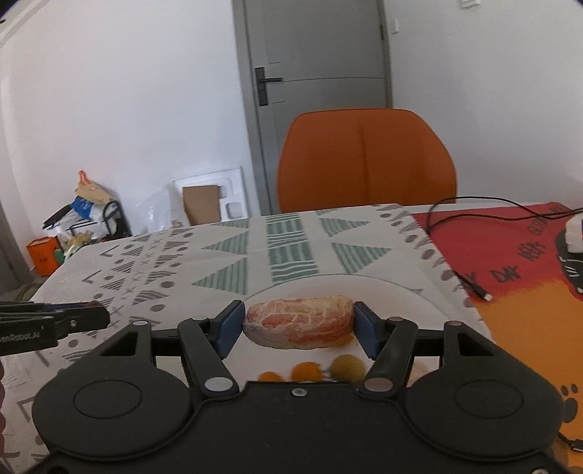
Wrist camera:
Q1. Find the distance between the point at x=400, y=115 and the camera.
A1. About 0.658 m from the camera.

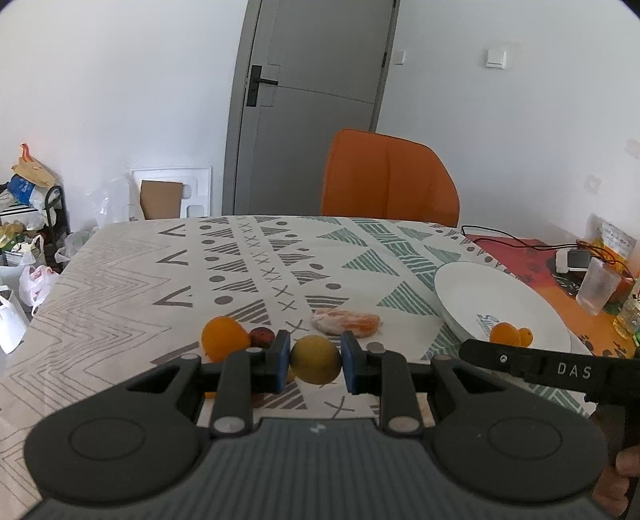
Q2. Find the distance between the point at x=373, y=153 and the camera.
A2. About 0.796 m from the camera.

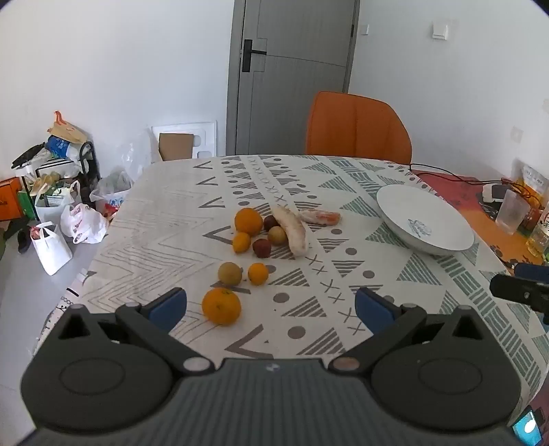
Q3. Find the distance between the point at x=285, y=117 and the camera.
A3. About 1.700 m from the camera.

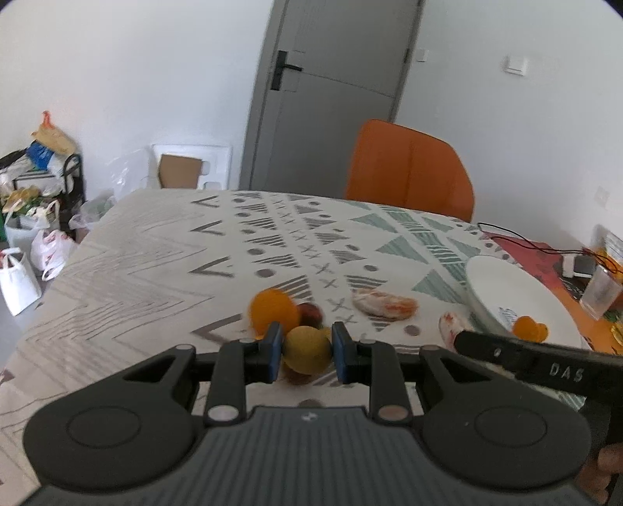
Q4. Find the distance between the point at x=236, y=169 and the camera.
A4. About 1.567 m from the camera.

